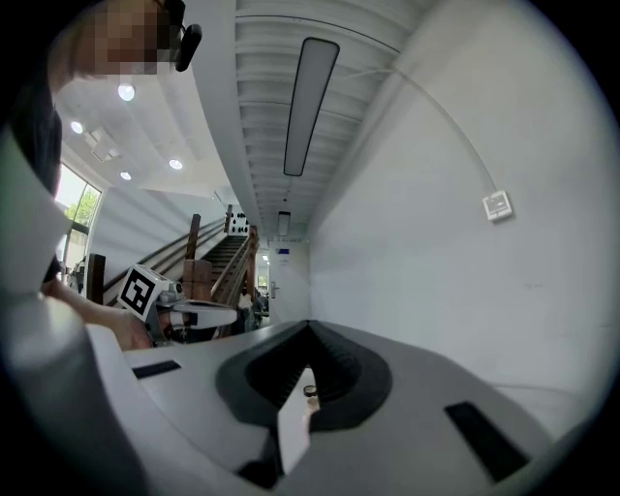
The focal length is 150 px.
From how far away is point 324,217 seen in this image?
2358mm

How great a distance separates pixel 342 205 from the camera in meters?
1.640

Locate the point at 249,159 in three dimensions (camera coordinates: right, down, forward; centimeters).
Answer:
(-79.0, -112.3, 160.5)

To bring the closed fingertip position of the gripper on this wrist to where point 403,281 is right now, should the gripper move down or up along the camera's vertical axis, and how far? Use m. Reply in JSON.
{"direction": "down", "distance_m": 0.137}

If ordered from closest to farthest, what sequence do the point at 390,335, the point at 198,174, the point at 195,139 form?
the point at 390,335 < the point at 195,139 < the point at 198,174

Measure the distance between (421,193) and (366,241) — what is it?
0.580 meters

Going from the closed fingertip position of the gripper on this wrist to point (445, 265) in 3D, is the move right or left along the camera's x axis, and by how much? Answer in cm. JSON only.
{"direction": "right", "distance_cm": 58.0}

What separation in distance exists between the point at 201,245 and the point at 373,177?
3905 millimetres

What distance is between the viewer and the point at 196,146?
2713 mm

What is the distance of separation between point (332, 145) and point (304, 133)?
673mm

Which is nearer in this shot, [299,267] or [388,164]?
[388,164]

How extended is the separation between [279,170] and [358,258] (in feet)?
5.185

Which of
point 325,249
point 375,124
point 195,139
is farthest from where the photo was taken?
point 195,139

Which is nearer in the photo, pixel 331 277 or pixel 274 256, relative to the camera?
pixel 331 277

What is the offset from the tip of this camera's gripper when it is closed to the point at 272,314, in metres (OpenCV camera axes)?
(-0.784, 1.290, 2.648)

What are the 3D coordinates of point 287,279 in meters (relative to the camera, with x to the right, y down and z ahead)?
(-0.515, 0.661, 2.995)

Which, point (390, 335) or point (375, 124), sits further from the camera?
point (375, 124)

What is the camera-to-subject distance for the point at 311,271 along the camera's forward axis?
3.023m

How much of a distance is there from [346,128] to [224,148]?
4.150 ft

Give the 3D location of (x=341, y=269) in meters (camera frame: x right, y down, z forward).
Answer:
(0.330, 0.244, 1.603)

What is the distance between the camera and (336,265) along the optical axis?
5.720 feet

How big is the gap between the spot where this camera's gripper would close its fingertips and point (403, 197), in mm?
913

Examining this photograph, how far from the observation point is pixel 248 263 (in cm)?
282.2

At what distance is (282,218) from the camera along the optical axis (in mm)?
2594

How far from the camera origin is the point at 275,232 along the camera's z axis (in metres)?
4.223

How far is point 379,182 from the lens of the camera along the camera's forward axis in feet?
3.179

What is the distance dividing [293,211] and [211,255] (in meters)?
2.441
